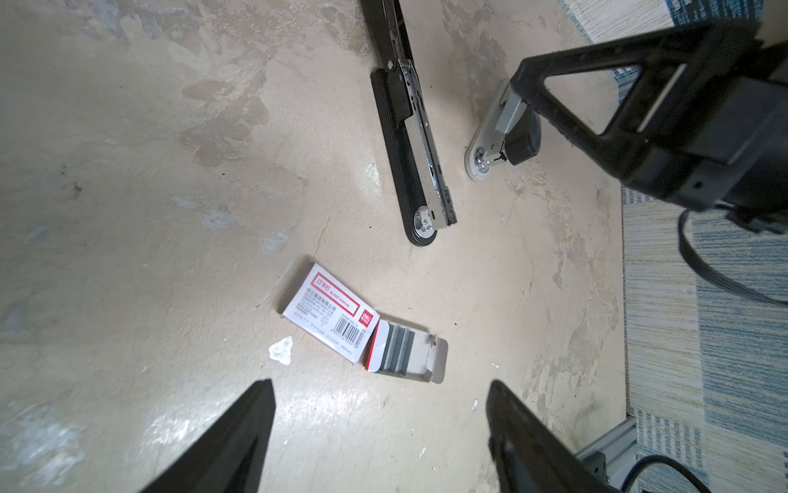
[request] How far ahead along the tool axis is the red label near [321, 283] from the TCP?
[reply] About 10.1 cm
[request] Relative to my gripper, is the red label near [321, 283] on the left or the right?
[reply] Left
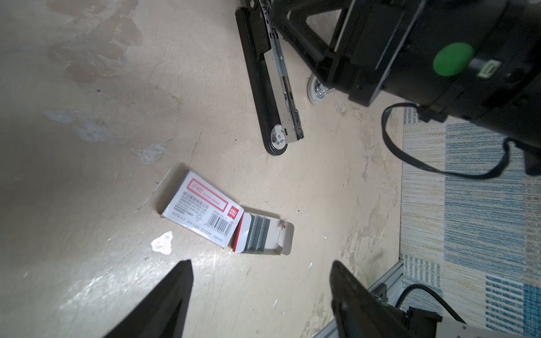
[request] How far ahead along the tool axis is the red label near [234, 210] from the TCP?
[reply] About 8.7 cm
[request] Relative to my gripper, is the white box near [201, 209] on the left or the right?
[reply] Left
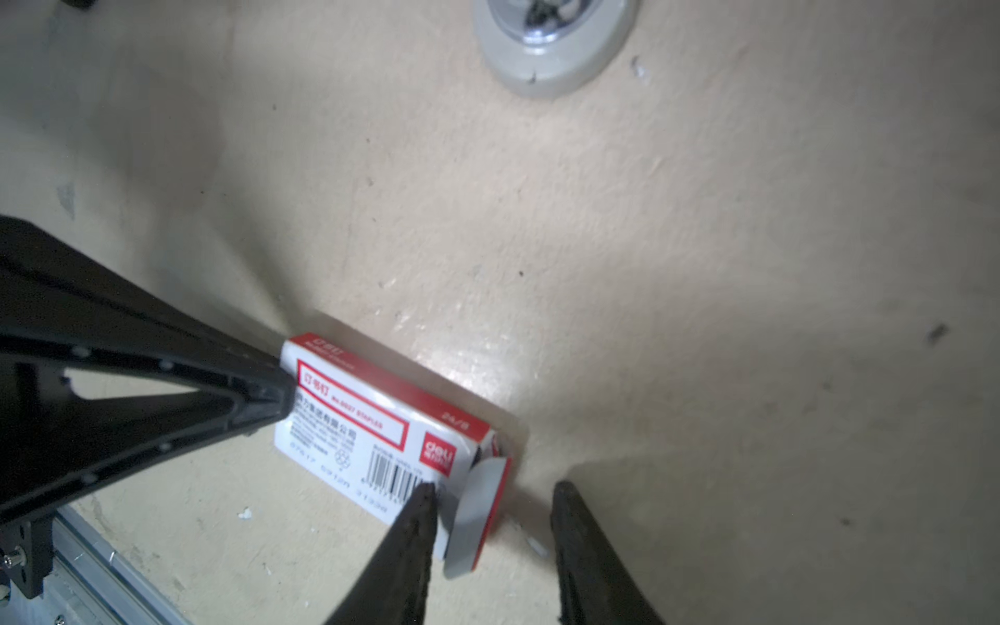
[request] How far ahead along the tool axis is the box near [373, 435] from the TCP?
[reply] About 1.6 cm
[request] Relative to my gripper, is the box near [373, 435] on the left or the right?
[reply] Left
